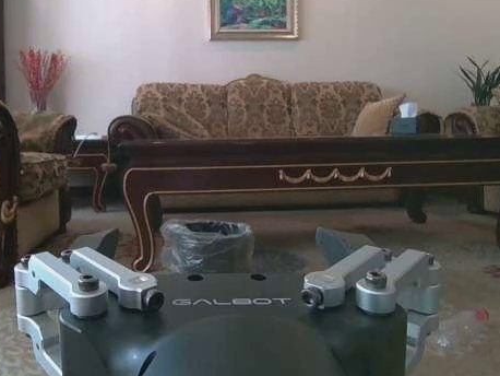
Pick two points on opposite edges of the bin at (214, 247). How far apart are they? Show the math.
Real size: about 24.5 cm
Endpoints: (164, 247), (253, 247)
Apparent size = 253 - 164 = 89 px
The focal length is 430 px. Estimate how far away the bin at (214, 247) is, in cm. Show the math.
Distance from the camera = focal length * real size / apparent size = 430 * 24.5 / 89 = 118.4 cm
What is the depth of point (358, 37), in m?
3.813
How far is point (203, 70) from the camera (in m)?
3.769
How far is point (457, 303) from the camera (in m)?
1.306
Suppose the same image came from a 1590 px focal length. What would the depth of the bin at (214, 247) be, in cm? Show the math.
Distance from the camera = focal length * real size / apparent size = 1590 * 24.5 / 89 = 437.7 cm
